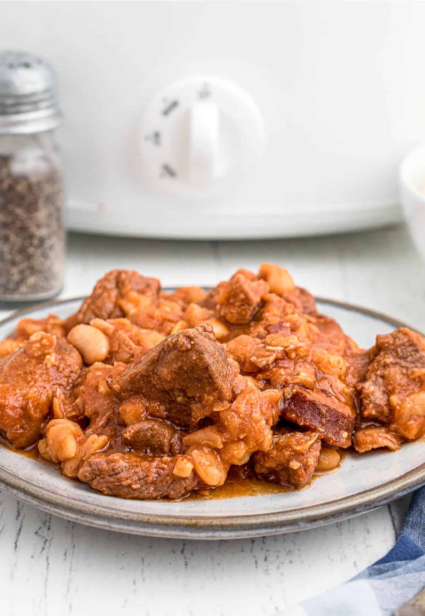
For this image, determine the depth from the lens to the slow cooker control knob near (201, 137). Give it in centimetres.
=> Somewhere near 58.0cm.
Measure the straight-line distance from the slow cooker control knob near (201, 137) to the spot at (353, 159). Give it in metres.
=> roughly 0.086m
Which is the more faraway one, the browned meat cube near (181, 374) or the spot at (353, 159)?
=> The spot at (353, 159) lies farther out.
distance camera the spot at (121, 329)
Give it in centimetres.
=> The spot at (121, 329) sits about 48.8cm away.
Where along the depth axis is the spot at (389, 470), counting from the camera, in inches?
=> About 17.3in from the camera.
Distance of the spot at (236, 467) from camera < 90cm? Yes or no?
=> yes
